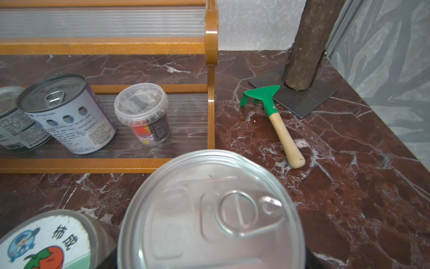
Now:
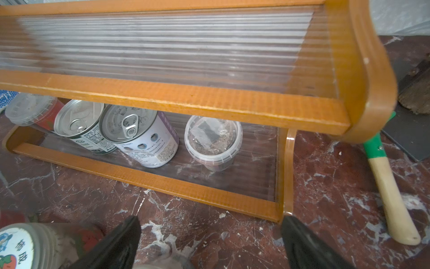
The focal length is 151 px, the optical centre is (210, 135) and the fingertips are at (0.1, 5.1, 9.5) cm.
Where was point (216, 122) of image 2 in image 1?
[145, 94]
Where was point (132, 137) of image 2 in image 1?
[55, 106]
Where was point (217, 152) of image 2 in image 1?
[143, 112]
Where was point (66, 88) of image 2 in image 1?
out of view
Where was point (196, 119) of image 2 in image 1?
[126, 95]
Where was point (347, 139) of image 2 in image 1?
[207, 56]
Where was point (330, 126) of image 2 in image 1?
[195, 46]
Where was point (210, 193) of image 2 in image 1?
[146, 162]
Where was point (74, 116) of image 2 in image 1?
out of view
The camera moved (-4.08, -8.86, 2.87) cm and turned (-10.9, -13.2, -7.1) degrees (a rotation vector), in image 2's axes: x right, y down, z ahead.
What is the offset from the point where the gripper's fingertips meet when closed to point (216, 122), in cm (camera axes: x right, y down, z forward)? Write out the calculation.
Match in image 1: (145, 94)
Lens distortion: small
Without the rotation = (145, 94) rotated by (10.9, 13.2, 7.1) degrees = (187, 59)
Shift in y = 59 - 122 = -63 px
Pixels from centre = 59 - 135 = -76 px
Depth = (focal length × move down - pixels from centre × move ahead) / shift = (151 × (-8.86) - (-76) × 2.87) / (-63) = (-1337.86 - (-218.12)) / (-63) = -1119.74 / (-63) = 17.8 cm
Right of the camera = (x - centre x) × depth / focal length = (216 - 210) × 17.8 / 151 = 0.7 cm
Down from the camera = (y - centre y) × depth / focal length = (122 - 135) × 17.8 / 151 = -1.5 cm
Offset = (right, down, depth) - fingertips = (0.7, -1.5, 17.8) - (0.1, 5.1, 9.5) = (0.6, -6.6, 8.3) cm
Is that point where the fingertips would close? no
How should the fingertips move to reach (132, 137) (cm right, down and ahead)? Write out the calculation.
Match in image 1: (55, 106)
Lens distortion: small
Without the rotation = (55, 106) rotated by (10.9, 13.2, 7.1) degrees = (113, 68)
Shift in y = 68 - 137 = -69 px
Pixels from centre = 68 - 135 = -67 px
Depth = (focal length × move down - pixels from centre × move ahead) / shift = (151 × (-8.86) - (-67) × 2.87) / (-69) = (-1337.86 - (-192.29)) / (-69) = -1145.57 / (-69) = 16.6 cm
Right of the camera = (x - centre x) × depth / focal length = (132 - 210) × 16.6 / 151 = -8.6 cm
Down from the camera = (y - centre y) × depth / focal length = (137 - 135) × 16.6 / 151 = 0.2 cm
Offset = (right, down, depth) - fingertips = (-8.6, 0.2, 16.6) - (0.1, 5.1, 9.5) = (-8.7, -4.9, 7.1) cm
Is that point where the fingertips would close? no
